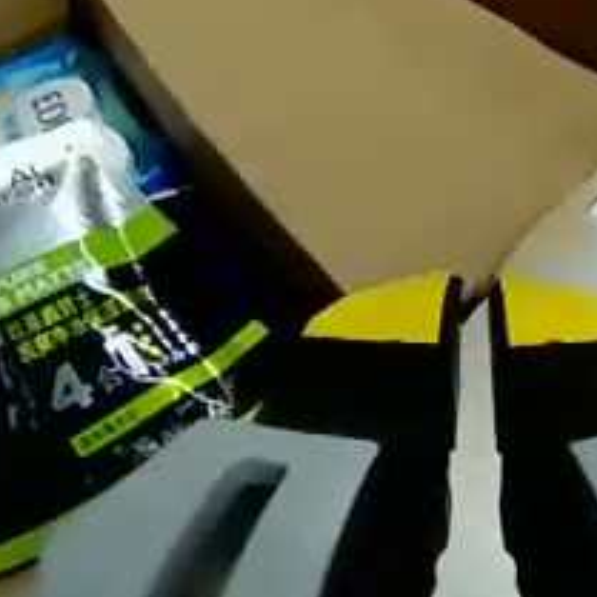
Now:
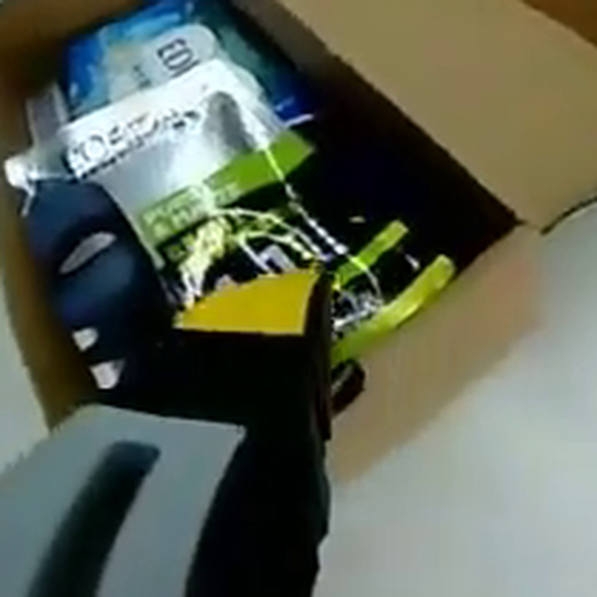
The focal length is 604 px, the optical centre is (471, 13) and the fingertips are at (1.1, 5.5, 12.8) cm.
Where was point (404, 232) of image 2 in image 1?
[263, 335]
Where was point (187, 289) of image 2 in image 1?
[25, 373]
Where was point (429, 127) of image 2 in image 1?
[279, 213]
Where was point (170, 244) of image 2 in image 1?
[11, 321]
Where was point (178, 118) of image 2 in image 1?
[37, 180]
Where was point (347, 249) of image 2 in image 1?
[199, 349]
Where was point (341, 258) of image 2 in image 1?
[191, 359]
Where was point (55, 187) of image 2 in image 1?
out of view
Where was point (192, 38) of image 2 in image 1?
[69, 92]
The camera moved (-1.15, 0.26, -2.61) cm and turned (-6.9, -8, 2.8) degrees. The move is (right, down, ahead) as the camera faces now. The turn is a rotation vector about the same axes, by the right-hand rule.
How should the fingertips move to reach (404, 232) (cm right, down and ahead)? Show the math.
In image 1: (263, 335)
Lens distortion: too large to triangulate
Depth by eye ~ 19.6 cm
Right of the camera ~ -2.3 cm
Down from the camera ~ 7.5 cm
Offset = (right, down, depth) - fingertips = (-2.3, 7.5, 19.6) - (1.1, 5.5, 12.8) = (-3.4, 2.0, 6.8) cm
Would the fingertips close on that exact spot? no
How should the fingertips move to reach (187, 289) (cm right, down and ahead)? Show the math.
In image 1: (25, 373)
Lens distortion: too large to triangulate
Depth by eye ~ 16.8 cm
Right of the camera ~ -9.4 cm
Down from the camera ~ 9.1 cm
Offset = (right, down, depth) - fingertips = (-9.4, 9.1, 16.8) - (1.1, 5.5, 12.8) = (-10.5, 3.6, 4.0) cm
Would the fingertips close on that exact spot? no
